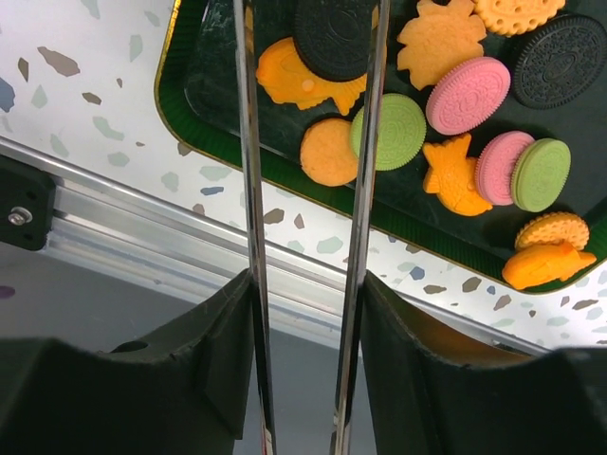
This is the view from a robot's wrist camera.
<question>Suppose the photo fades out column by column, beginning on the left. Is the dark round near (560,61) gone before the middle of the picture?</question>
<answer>no</answer>
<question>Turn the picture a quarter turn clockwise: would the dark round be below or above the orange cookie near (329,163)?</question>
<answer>below</answer>
